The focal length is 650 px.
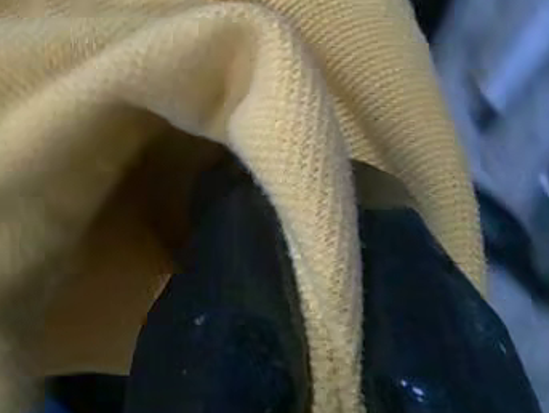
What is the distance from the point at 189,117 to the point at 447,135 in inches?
1.71

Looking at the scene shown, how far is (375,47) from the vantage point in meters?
0.093

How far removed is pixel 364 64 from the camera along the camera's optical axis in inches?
3.63

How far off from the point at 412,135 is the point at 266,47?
0.111ft

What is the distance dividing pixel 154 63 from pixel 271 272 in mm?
26

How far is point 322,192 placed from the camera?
0.064m

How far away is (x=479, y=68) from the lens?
33.50 inches

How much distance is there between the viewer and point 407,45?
0.315ft

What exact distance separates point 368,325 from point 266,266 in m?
0.011

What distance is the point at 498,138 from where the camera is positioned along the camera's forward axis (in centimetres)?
84.4

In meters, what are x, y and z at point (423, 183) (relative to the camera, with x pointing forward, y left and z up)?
(0.093, -0.021, 0.003)

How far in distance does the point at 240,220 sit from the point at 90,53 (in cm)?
2.7

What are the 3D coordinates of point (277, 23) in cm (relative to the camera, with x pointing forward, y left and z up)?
(6.9, 0.0, 2.0)

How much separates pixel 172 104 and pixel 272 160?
14 mm

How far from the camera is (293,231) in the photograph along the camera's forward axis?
64 millimetres

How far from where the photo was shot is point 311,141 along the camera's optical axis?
0.065 metres

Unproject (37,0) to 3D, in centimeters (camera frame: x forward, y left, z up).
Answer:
(8.6, 3.2, 2.8)

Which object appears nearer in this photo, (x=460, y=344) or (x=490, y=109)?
(x=460, y=344)

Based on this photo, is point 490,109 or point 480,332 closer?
point 480,332

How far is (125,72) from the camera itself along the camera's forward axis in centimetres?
6.9
